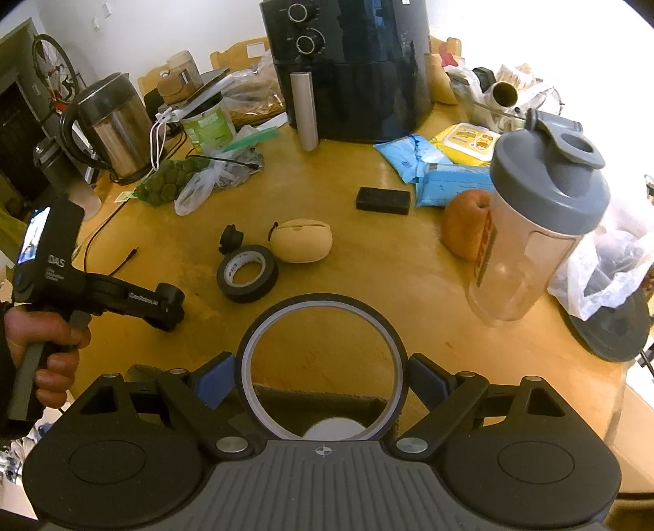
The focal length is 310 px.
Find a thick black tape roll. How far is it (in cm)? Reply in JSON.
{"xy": [248, 292], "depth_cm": 32.9}
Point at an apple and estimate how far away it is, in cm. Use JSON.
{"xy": [464, 216], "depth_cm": 28.4}
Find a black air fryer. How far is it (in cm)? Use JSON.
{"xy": [350, 61], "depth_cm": 35.9}
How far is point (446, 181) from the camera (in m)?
0.348
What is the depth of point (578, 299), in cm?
20.9
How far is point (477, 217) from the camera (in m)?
0.274
